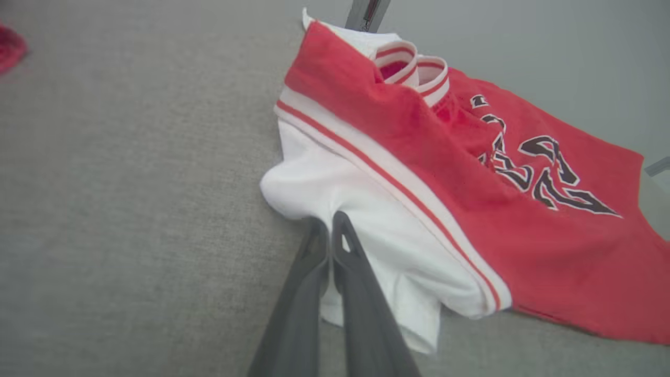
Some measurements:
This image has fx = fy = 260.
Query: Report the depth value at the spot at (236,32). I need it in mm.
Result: 205 millimeters
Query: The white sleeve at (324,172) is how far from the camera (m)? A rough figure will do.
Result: 0.13 meters
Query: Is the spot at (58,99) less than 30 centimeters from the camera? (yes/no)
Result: yes
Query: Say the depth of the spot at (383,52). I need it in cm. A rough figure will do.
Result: 16 centimeters
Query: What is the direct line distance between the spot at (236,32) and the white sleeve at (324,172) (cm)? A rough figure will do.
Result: 16 centimeters
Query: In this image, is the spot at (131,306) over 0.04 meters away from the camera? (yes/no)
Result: yes
